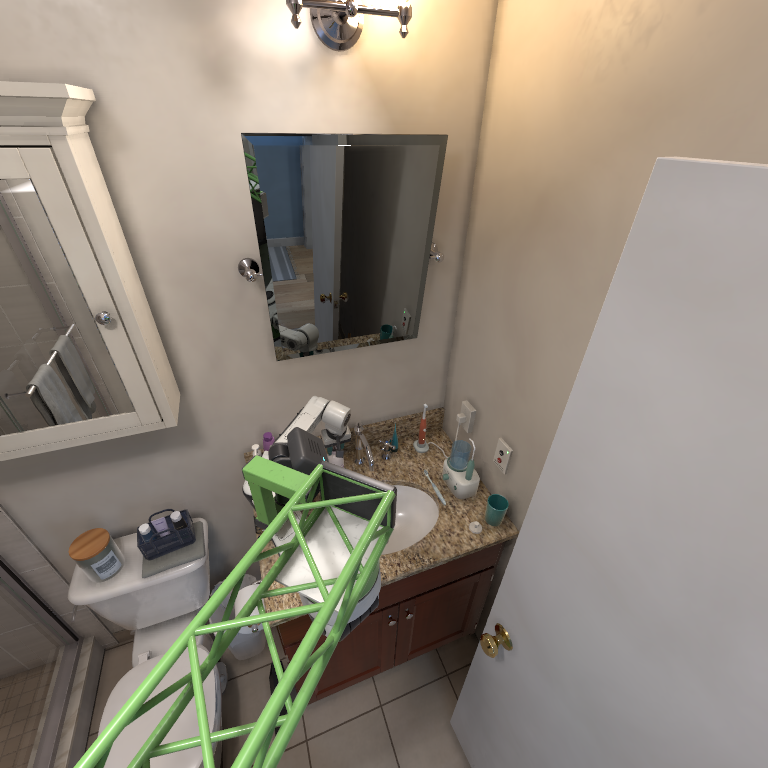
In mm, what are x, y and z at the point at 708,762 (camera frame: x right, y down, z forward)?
(466, 544, 550)

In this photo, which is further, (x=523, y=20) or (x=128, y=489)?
(x=128, y=489)

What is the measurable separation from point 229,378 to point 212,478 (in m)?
0.461

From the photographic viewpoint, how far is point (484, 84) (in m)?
1.073

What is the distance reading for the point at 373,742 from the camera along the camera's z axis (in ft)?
5.058

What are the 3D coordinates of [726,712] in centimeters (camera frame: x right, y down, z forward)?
(45.5, 43.7, 50.9)

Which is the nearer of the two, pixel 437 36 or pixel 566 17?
pixel 566 17

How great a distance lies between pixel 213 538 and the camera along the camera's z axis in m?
1.667

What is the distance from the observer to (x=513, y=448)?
1284mm

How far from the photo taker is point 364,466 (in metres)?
1.578

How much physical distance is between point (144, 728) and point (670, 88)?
2141 mm

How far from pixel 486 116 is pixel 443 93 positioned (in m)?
0.145

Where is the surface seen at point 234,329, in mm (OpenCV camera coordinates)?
(-468, -171, 1199)

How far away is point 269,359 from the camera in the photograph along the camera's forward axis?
1.297 m

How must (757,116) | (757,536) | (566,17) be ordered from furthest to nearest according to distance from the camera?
(566,17), (757,116), (757,536)

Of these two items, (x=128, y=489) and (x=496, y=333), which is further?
(x=128, y=489)

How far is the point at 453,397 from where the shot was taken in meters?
1.622

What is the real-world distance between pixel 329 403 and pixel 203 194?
65.7 centimetres

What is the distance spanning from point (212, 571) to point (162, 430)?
0.865 metres

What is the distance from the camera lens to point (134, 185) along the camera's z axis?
92.1cm

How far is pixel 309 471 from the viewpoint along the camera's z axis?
73.6 cm

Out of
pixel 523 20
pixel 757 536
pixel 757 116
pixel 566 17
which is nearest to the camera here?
pixel 757 536

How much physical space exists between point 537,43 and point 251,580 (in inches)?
82.87
